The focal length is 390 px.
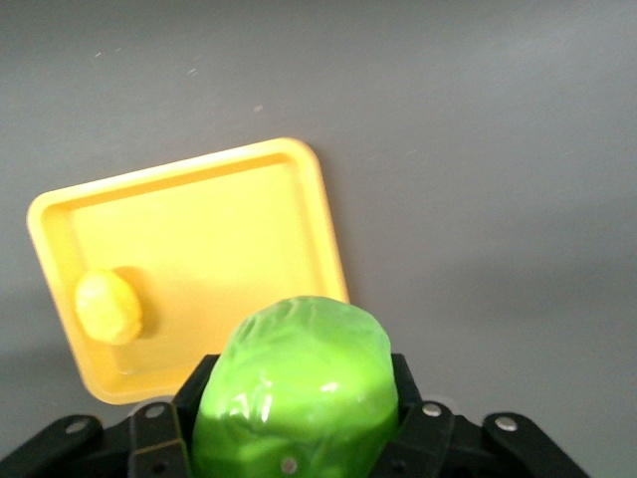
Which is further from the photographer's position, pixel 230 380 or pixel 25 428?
pixel 25 428

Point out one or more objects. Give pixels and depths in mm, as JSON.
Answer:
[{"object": "tray", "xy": [190, 229], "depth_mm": 433}, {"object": "green fruit", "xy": [296, 382], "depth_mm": 113}]

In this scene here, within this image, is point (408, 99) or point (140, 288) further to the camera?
point (140, 288)

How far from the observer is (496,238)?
0.423 meters

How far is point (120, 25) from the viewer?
1.302 ft

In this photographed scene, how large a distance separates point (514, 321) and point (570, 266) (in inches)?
3.40

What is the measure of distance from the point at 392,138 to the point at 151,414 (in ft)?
1.178

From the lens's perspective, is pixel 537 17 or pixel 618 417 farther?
pixel 618 417

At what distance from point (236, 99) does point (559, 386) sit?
496 mm

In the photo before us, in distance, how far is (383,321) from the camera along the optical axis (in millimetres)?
447

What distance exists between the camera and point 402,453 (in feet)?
0.286

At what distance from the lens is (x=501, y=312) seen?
1.440ft

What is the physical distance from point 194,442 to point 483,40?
0.428 m

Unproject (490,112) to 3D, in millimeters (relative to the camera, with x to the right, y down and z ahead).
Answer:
(176, -134, 398)

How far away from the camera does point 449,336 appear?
0.447 meters

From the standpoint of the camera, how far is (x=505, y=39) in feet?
1.261

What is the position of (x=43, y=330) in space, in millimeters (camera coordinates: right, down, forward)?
(-342, 110, 469)

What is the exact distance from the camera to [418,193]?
1.370 feet
